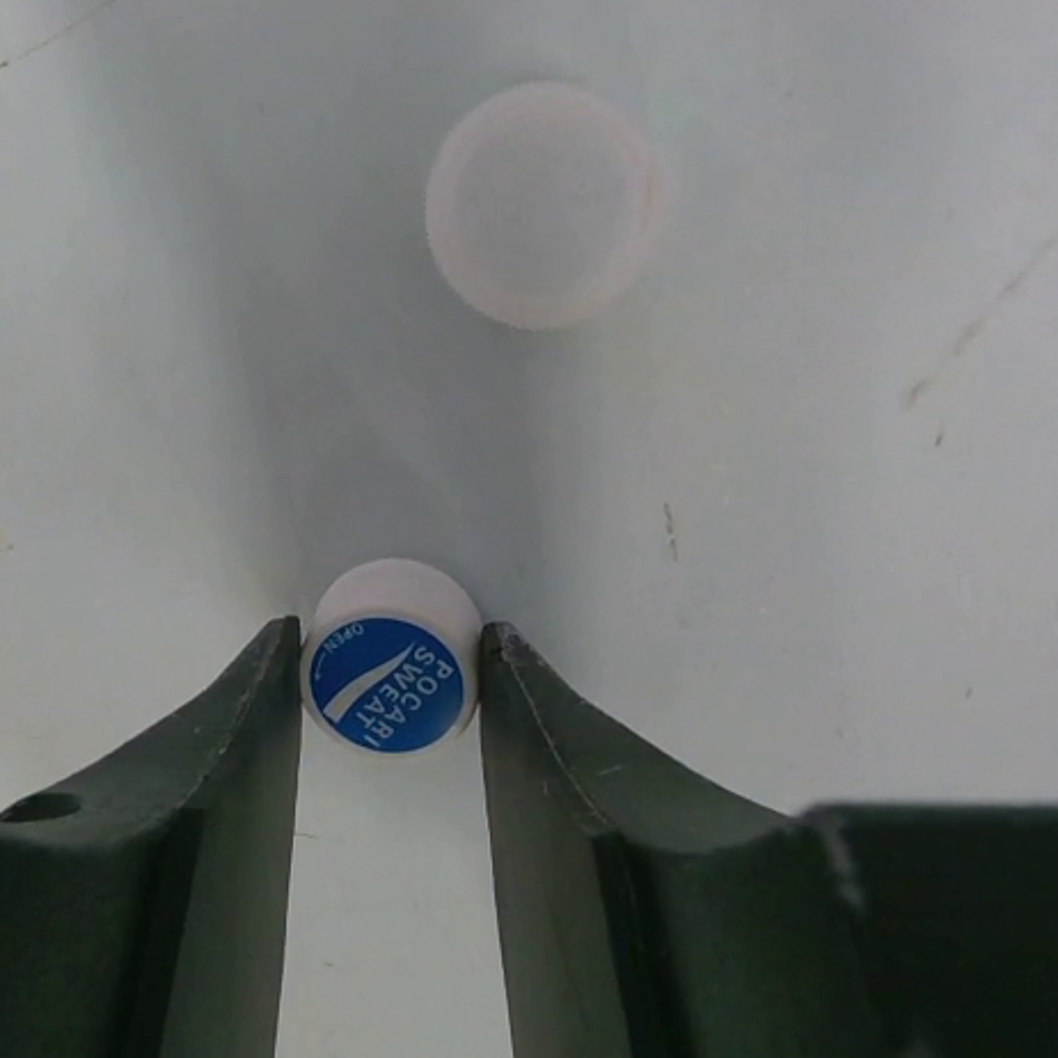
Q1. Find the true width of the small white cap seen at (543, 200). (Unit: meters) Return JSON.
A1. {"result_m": 0.033}

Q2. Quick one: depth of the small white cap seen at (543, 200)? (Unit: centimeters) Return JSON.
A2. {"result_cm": 12.6}

